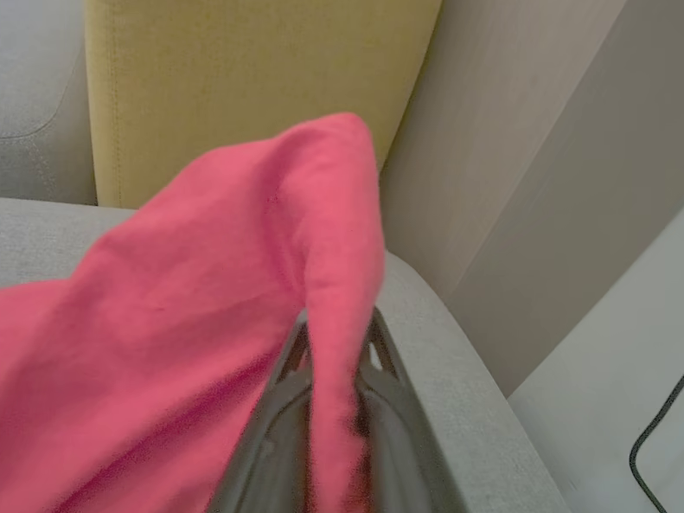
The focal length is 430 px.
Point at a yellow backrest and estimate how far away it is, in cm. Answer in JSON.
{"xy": [258, 34], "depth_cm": 34.3}
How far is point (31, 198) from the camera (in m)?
0.43
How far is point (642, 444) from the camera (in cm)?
44.7
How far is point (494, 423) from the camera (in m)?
0.27
